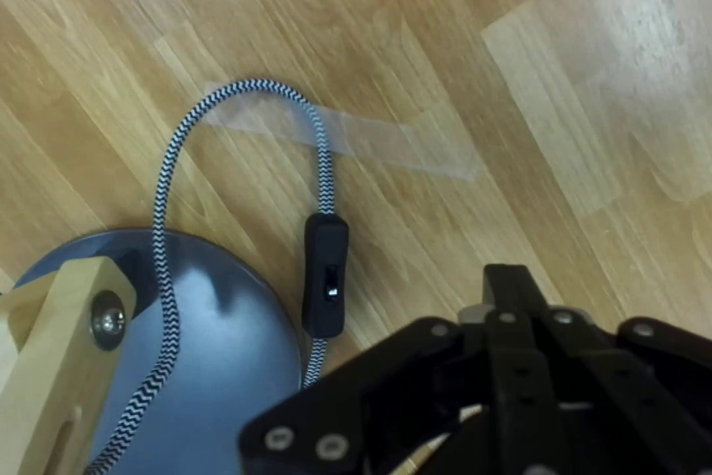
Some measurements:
the black switch near column 326, row 228 distance from viewpoint: 8.6 inches
estimated width of the black switch near column 326, row 228: 0.7 inches
the black switch near column 326, row 228 estimated length: 2.4 inches
